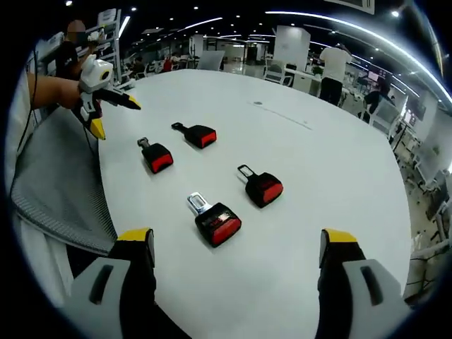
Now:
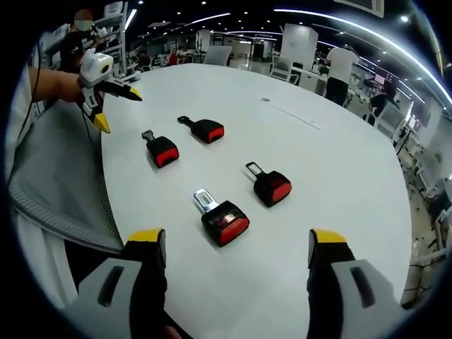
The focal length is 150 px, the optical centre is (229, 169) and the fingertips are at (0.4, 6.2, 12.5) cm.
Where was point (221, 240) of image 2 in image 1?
[214, 240]
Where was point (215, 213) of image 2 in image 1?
[207, 215]
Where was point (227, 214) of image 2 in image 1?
[219, 215]
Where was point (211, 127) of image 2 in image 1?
[204, 132]
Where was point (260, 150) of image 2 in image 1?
[252, 152]
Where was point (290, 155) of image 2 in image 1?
[282, 156]
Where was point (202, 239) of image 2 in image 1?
[196, 240]
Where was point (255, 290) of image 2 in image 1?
[254, 290]
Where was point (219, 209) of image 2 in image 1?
[211, 211]
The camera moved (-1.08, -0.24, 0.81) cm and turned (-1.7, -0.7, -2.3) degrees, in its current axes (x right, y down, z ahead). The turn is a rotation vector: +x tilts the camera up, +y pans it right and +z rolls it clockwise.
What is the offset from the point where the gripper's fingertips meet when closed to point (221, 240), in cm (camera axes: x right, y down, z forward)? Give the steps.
In image 1: (214, 240)
Lens distortion: small
Without the rotation = (214, 240) rotated by (1.7, 0.7, 2.3) degrees = (213, 234)
Parallax in x = 213 - 221 = -8 px, too small to triangulate
Depth ≈ 17.3 cm
Right of the camera ≈ -1.1 cm
Down from the camera ≈ 8.9 cm
From the fingertips = (right, down, depth) - fingertips = (-1.1, 8.9, 17.3) - (0.4, 6.2, 12.5) = (-1.5, 2.7, 4.8) cm
Between the fingers? no
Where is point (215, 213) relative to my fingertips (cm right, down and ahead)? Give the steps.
In image 1: (207, 215)
Lens distortion: small
Without the rotation = (207, 215) rotated by (1.7, 0.7, 2.3) degrees = (207, 209)
Parallax in x = 207 - 215 = -8 px, too small to triangulate
Depth ≈ 19.0 cm
Right of the camera ≈ -1.9 cm
Down from the camera ≈ 5.8 cm
From the fingertips = (right, down, depth) - fingertips = (-1.9, 5.8, 19.0) - (0.4, 6.2, 12.5) = (-2.3, -0.4, 6.5) cm
Between the fingers? no
